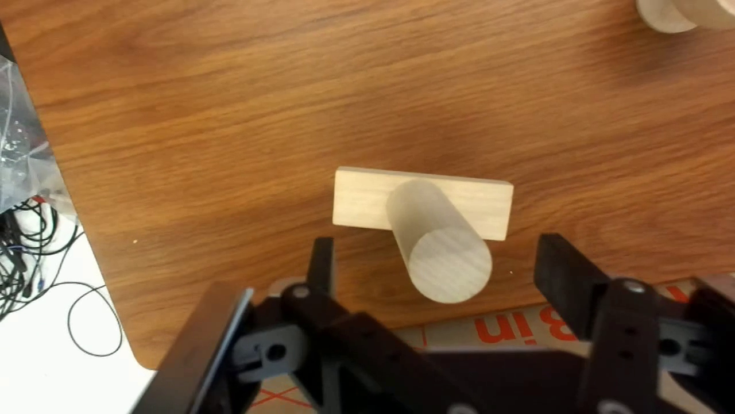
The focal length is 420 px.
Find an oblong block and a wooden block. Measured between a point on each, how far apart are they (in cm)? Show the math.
Oblong block: at (445, 252), depth ≈ 15.6 cm
Wooden block: at (480, 197), depth ≈ 21.0 cm
Difference in the image plane ≈ 3.5 cm
Depth difference = 21.0 − 15.6 = 5.4 cm
Distance = √(difference in the image plane² + depth difference²) = √(3.5² + 5.4²) = 6.4 cm
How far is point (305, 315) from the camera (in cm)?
10.6
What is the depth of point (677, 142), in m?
0.239
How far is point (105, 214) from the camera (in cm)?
27.9
